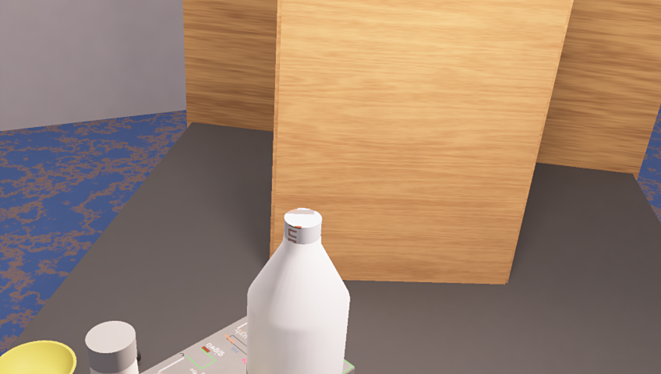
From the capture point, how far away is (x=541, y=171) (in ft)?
4.520

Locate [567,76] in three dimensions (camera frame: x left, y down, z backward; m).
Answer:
(-0.456, -0.212, -1.325)

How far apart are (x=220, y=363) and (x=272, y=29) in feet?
2.464

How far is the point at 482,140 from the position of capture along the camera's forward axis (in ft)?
3.001

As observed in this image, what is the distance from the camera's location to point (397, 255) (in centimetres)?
99.7

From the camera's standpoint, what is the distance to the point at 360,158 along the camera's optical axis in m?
0.919

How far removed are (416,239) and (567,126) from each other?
0.556m

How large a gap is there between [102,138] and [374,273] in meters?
2.080

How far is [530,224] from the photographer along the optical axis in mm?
1193

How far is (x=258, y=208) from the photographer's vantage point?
3.862 feet

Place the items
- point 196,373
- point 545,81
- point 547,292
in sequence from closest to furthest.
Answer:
1. point 196,373
2. point 545,81
3. point 547,292

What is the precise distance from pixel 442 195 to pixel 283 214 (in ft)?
0.726

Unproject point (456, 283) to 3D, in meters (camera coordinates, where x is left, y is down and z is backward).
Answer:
(-0.187, 0.143, -1.024)

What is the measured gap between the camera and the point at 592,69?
4.306 feet

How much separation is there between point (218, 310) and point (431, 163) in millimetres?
349

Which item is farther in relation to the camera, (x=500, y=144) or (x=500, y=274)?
(x=500, y=274)

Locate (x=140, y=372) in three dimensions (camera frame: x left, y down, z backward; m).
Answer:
(0.226, 0.221, -0.821)

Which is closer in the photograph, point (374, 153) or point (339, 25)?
point (339, 25)

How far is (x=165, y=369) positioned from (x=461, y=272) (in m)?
0.448

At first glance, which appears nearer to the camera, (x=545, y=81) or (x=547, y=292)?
(x=545, y=81)

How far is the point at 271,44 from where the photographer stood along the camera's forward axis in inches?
54.09

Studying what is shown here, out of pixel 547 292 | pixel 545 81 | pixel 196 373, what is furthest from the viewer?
pixel 547 292

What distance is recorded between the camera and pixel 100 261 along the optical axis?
39.86 inches
